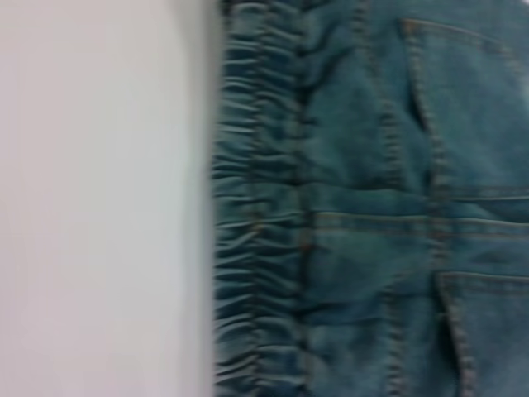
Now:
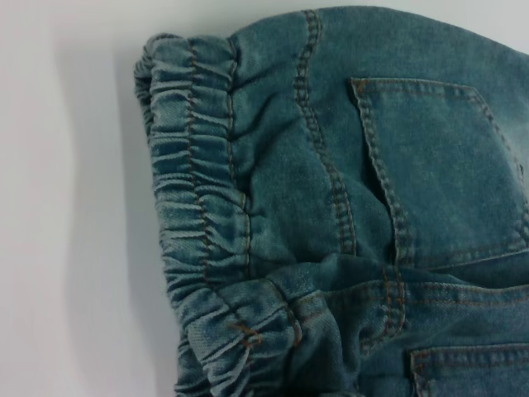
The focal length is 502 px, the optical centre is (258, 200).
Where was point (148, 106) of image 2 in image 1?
[226, 16]
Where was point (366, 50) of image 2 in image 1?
out of view
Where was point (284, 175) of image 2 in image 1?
[343, 95]
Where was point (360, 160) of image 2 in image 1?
[405, 95]
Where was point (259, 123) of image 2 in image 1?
[323, 45]
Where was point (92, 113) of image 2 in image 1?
[179, 16]
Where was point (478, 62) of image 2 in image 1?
[512, 22]
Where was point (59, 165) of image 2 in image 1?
[150, 58]
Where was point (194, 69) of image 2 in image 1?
out of view
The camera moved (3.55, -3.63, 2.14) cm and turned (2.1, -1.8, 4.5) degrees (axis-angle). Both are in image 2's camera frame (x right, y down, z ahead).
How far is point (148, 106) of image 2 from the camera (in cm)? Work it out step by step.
Match in image 1: (226, 16)
Lens distortion: small
Without the rotation = (226, 16) rotated by (-2.1, 1.8, -4.5) degrees = (229, 39)
Shift in x = 229 - 148 = 81 px
Pixels from centre = 229 - 258 = -29 px
Depth = (focal length * move right - pixels from centre * move ahead) / shift = (502 * 3.55 - (-29) * 2.14) / 81 = (1782.1 - (-62.06)) / 81 = 1844.16 / 81 = 22.8 cm
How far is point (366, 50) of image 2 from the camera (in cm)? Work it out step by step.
Match in image 1: out of view, so can't triangulate
Depth ~ 29.0 cm
